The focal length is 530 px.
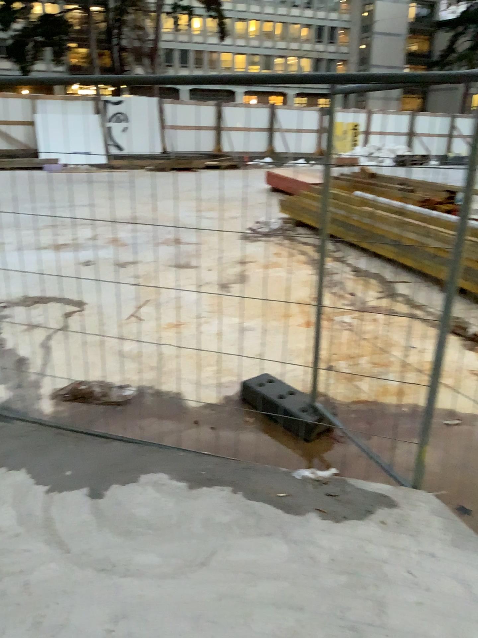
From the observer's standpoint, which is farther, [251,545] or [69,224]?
[69,224]

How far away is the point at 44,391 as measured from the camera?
3.60 meters

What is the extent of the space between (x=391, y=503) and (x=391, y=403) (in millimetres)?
1369

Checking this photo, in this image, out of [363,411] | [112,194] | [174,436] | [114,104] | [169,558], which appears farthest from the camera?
[363,411]

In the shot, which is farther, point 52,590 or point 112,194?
point 112,194

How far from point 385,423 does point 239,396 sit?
0.96 m

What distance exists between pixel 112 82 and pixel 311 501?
2012 millimetres

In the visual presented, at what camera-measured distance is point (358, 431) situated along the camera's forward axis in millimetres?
3225

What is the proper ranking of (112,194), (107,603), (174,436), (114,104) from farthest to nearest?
(174,436) → (112,194) → (114,104) → (107,603)

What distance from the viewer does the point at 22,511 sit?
223 cm

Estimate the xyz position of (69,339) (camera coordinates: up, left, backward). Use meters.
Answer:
(-0.21, 1.30, -4.08)

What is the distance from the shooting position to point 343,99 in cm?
263

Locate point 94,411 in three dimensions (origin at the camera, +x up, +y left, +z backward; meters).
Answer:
(-0.61, 0.89, -3.28)

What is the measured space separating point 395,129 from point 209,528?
5.62 feet

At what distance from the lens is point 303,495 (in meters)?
2.31

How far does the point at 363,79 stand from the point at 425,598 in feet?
6.53

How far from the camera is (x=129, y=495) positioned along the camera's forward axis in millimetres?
2320

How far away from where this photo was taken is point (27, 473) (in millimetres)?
2486

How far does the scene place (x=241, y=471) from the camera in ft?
8.21

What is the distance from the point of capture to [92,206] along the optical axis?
2.52 meters

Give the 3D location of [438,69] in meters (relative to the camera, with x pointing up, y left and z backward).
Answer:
(0.86, -0.71, -1.87)

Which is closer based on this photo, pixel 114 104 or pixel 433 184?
pixel 433 184

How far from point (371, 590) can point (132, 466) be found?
1.23m
